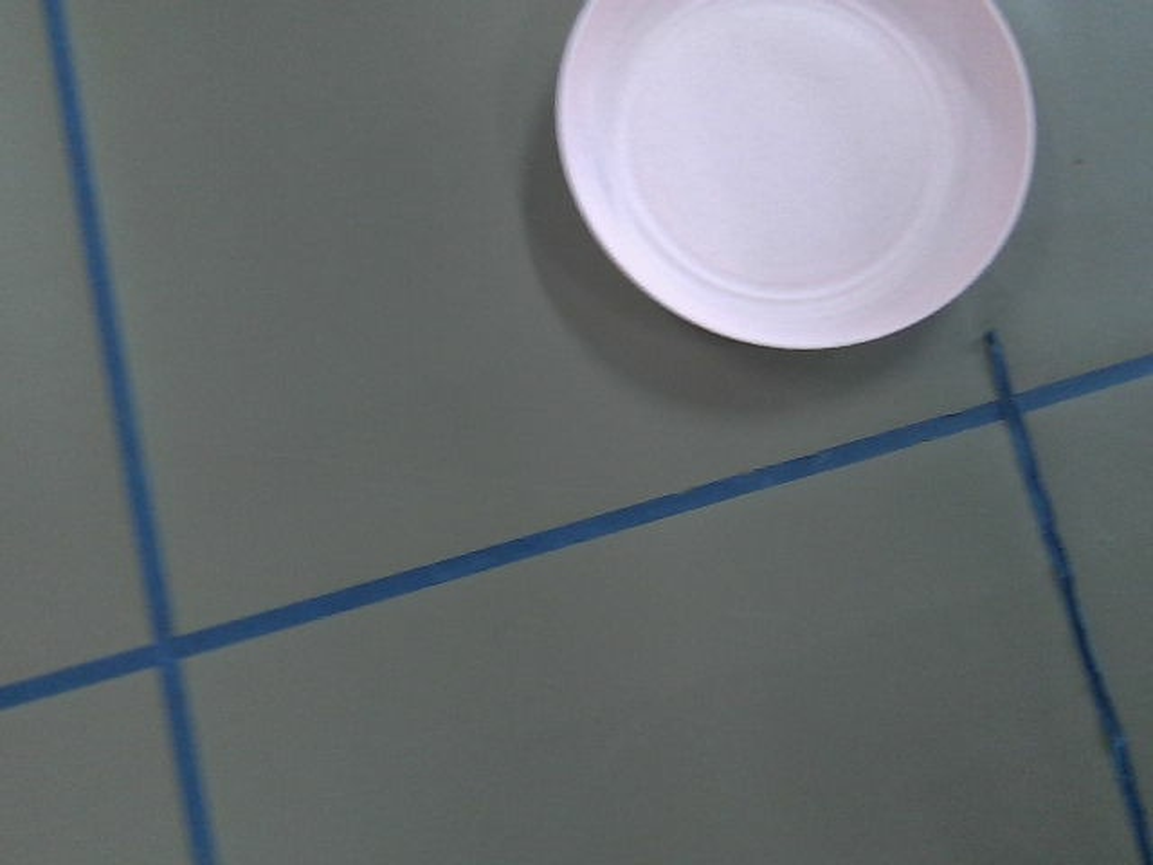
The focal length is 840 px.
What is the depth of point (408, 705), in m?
0.372
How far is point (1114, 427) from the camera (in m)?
0.407
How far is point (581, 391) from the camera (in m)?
0.396
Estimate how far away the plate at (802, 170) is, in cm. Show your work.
Actual span ~ 21.7 cm
Edge pixels: (566, 173), (1031, 173)
Span in pixels = 1031 - 566 = 465 px
Depth = focal length * actual span / span in pixels = 840 * 21.7 / 465 = 39.2 cm
